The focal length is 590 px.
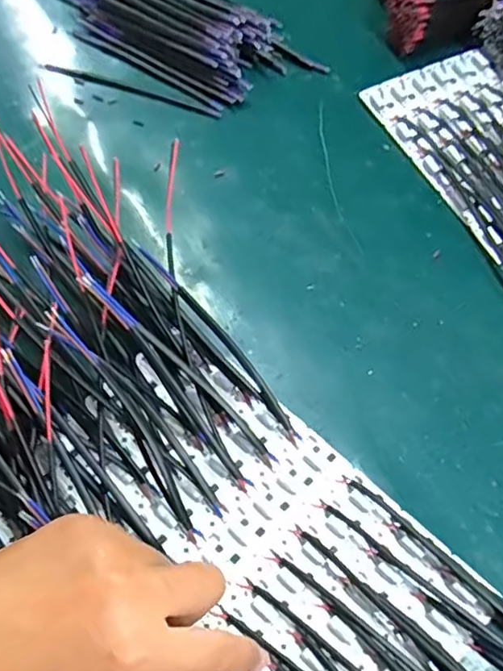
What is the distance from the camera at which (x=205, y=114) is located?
1.534 feet

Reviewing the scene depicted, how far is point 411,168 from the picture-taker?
17.89 inches

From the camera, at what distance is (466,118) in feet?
1.561

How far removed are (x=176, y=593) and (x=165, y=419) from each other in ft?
0.377

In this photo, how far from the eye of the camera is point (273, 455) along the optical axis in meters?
0.328

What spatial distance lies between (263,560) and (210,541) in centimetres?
3.0

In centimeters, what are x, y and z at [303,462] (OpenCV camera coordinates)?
(3.0, 7.3, 32.7)

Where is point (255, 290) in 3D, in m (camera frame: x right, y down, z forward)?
(0.003, -0.026, 0.391)

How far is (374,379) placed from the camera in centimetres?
36.1

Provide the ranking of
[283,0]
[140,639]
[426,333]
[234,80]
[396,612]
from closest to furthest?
[140,639], [396,612], [426,333], [234,80], [283,0]

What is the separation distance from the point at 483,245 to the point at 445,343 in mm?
85

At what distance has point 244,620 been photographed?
0.280 metres

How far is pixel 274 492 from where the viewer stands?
1.038 feet

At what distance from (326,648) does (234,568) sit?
0.201ft

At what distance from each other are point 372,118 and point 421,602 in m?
0.350

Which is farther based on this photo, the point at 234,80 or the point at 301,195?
the point at 234,80

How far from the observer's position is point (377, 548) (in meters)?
0.303

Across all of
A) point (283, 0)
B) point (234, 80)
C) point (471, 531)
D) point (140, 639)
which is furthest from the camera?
point (283, 0)

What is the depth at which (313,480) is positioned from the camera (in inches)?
12.65

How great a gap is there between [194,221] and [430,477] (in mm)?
226

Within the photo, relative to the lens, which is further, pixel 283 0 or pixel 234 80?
pixel 283 0

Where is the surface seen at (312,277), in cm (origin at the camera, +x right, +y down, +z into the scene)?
(4.0, -3.5, 39.7)
